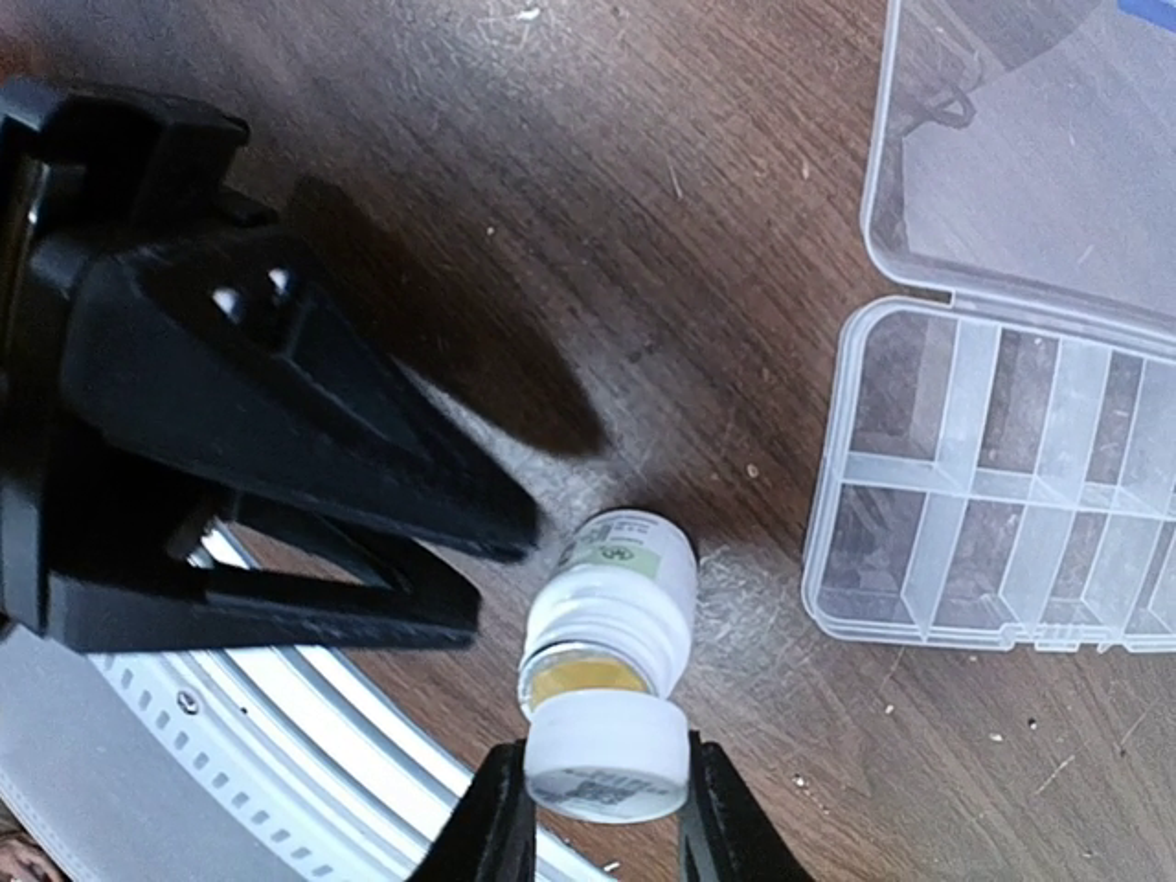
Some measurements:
**Before I do anything, I need to know how wide the small white-capped plastic bottle located at (610, 623) is.**
About 2.7 cm across.

**Quick one: depth of the small white-capped plastic bottle located at (610, 623)?**
The depth is 9.6 cm.

